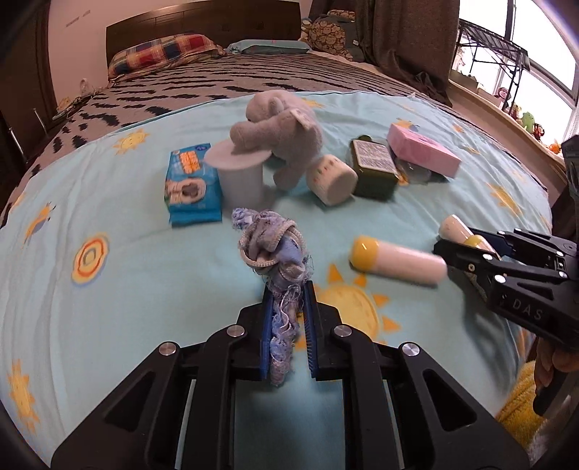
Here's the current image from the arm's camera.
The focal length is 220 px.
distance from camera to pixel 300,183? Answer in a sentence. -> It's 0.189 m away.
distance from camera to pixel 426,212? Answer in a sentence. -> It's 0.173 m away.
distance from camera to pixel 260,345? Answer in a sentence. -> It's 0.071 m away.
